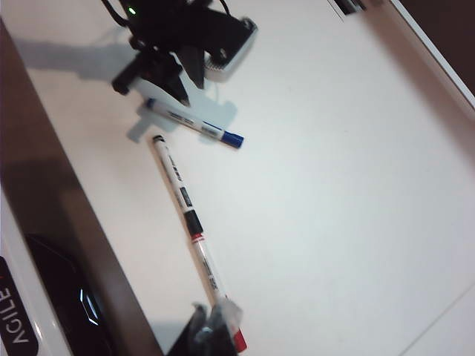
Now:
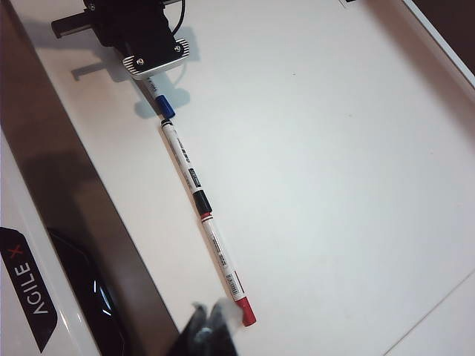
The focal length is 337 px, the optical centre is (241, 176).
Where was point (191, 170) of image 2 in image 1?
[182, 189]
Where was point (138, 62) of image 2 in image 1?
moved
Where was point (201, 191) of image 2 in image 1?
[192, 211]
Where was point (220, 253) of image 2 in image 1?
[210, 276]
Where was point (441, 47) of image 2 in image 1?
[438, 62]
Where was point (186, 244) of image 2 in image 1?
[176, 267]
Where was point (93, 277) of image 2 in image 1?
[79, 284]
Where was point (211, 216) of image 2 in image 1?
[202, 237]
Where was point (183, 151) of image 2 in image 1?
[175, 169]
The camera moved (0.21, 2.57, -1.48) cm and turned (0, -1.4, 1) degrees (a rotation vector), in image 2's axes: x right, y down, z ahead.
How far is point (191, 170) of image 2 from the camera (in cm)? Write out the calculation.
Match in image 1: (182, 189)
Lens distortion: small
Without the rotation = (182, 189) rotated by (0, 1.4, -1) degrees = (191, 190)
Parallax in y = 190 - 170 = 20 px
Pixels from centre = 190 - 176 = 14 px
Depth = (focal length * move down - pixels from centre * move ahead) / parallax = (337 * 2.57 - 14 * (-1.48)) / 20 = (866.09 - (-20.72)) / 20 = 886.81 / 20 = 44.3 cm
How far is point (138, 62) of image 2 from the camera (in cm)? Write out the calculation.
Match in image 1: it moved, so can't triangulate
Depth: about 37.3 cm
